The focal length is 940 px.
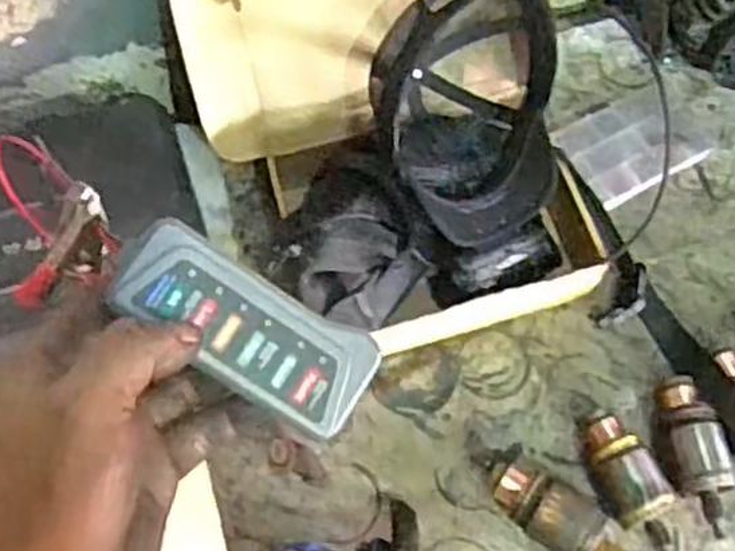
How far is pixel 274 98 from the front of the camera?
869 mm

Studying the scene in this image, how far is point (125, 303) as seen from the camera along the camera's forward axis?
1.212 ft

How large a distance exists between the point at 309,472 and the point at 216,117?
0.323 metres

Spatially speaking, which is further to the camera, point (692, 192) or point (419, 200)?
point (692, 192)

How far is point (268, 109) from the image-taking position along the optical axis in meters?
0.869

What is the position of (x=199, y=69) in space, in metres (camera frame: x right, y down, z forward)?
(-0.145, -0.179, 0.812)

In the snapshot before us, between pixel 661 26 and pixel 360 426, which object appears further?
pixel 661 26

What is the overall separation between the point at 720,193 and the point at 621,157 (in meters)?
0.113

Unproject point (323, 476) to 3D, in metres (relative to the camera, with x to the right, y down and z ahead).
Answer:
(-0.037, 0.172, 0.819)

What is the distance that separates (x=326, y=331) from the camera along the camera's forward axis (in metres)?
0.392

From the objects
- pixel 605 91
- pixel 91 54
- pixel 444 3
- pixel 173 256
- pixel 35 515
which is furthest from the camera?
pixel 605 91

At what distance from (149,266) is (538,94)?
56.5 centimetres

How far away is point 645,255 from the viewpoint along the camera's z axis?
92.3 centimetres

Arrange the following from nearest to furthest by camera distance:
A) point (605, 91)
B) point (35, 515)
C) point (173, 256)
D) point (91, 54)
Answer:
point (35, 515), point (173, 256), point (91, 54), point (605, 91)

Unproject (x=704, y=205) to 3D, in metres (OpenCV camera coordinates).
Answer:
(0.349, -0.072, 0.950)

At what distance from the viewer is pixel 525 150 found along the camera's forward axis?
88.1 cm

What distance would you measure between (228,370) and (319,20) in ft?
1.792

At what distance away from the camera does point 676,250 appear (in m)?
0.924

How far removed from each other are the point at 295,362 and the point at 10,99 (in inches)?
24.97

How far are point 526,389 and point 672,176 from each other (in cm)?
28.7

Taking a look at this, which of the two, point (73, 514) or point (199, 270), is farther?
point (199, 270)

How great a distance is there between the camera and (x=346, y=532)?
81.1cm

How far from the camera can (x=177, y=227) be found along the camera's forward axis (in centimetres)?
38.2
